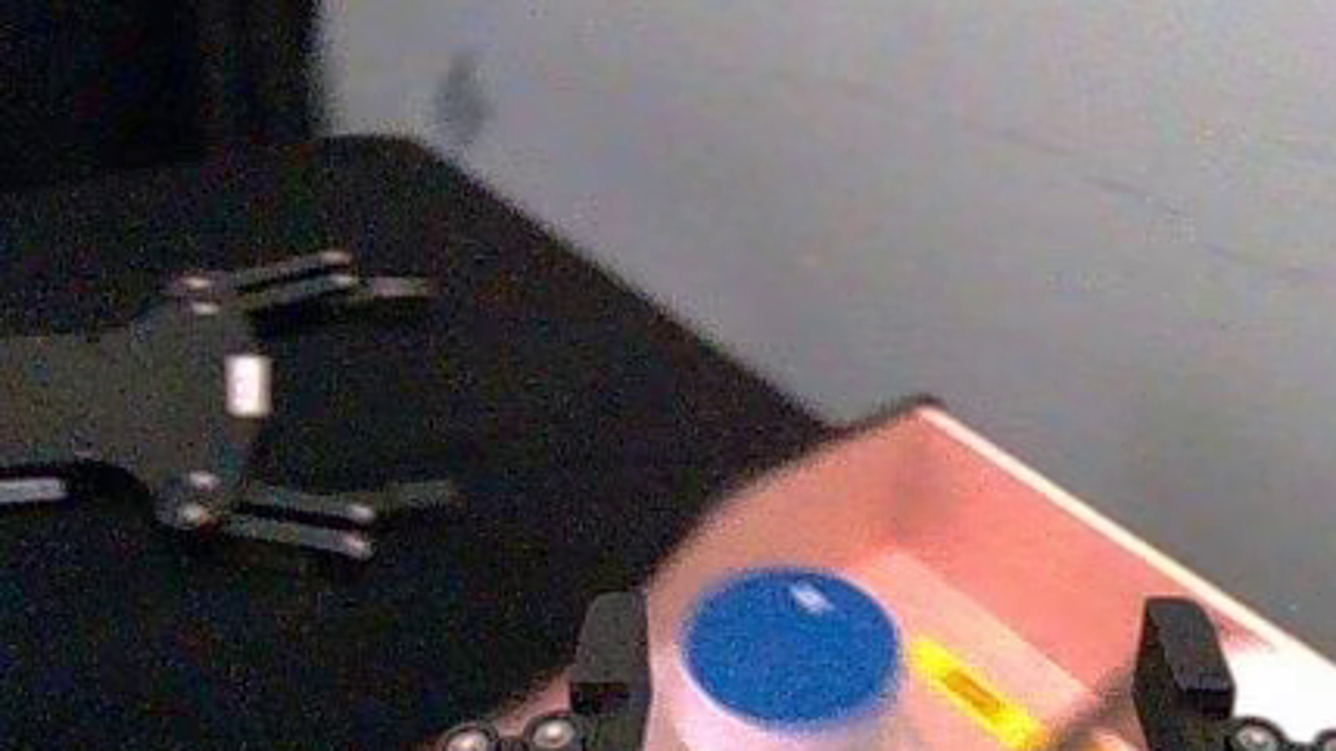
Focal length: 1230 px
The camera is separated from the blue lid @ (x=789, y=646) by 28 cm.
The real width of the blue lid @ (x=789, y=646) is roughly 5 cm.
